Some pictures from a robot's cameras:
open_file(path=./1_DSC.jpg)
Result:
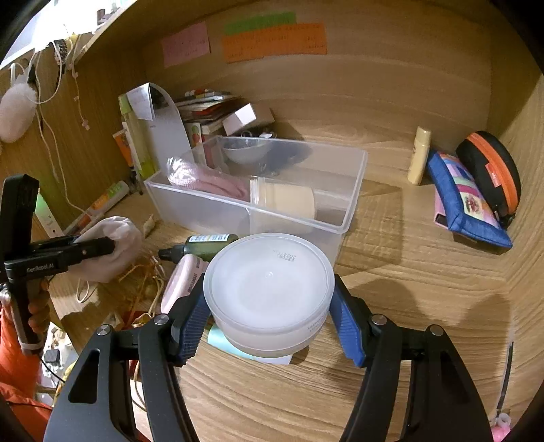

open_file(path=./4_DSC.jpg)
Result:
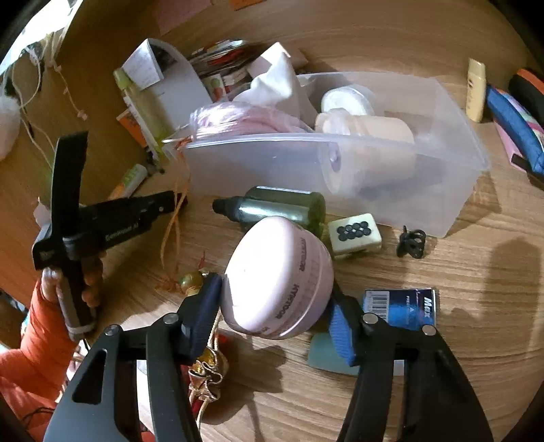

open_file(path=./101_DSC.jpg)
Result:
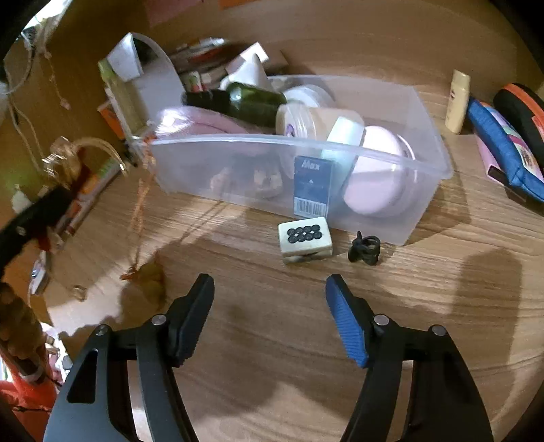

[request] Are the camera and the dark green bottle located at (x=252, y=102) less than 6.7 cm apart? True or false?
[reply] False
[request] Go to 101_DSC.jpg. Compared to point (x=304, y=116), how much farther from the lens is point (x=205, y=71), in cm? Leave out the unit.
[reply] 9.6
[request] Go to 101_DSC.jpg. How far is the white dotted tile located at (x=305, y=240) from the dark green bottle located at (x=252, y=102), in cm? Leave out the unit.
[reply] 12.4
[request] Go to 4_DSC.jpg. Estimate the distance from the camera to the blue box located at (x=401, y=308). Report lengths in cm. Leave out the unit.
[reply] 9.7
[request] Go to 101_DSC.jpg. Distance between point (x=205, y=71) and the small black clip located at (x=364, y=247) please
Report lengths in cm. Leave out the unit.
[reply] 30.8
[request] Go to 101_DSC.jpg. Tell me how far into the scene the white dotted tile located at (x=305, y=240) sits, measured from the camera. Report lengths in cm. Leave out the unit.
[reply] 13.5
